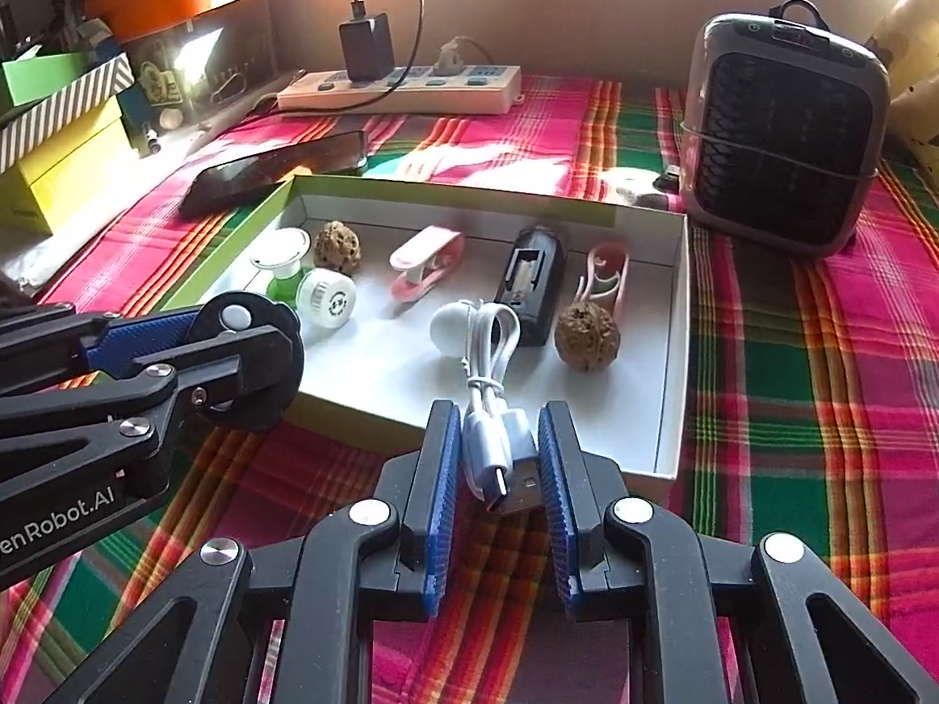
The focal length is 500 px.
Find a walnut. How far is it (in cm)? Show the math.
Pixel: (588, 337)
Edges: (587, 302), (587, 371)
Apparent size = 371 - 302 = 69 px
Real size: about 2.9 cm
Depth = focal length * real size / apparent size = 500 * 2.9 / 69 = 21.0 cm
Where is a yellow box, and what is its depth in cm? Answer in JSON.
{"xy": [82, 144], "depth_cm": 37.4}
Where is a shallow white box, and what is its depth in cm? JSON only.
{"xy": [374, 375], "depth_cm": 22.1}
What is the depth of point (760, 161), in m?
0.236
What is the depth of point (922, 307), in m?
0.226
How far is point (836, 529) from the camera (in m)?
0.146
